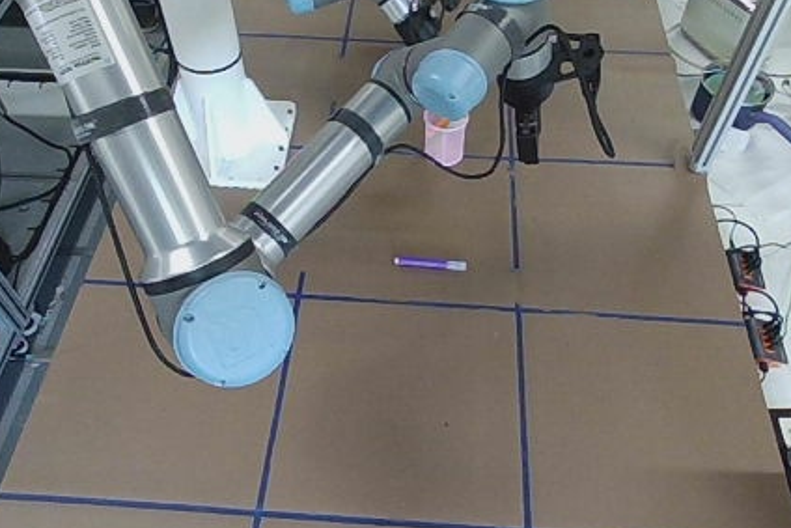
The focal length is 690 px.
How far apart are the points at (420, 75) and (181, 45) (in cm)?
67.9
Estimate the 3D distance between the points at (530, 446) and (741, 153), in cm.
100.8
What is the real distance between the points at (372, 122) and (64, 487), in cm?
71.5
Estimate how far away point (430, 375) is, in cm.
115.9
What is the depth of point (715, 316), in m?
1.230
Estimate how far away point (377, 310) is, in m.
1.234
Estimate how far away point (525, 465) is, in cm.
106.6
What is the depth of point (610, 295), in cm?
125.8
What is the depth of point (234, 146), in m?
1.434
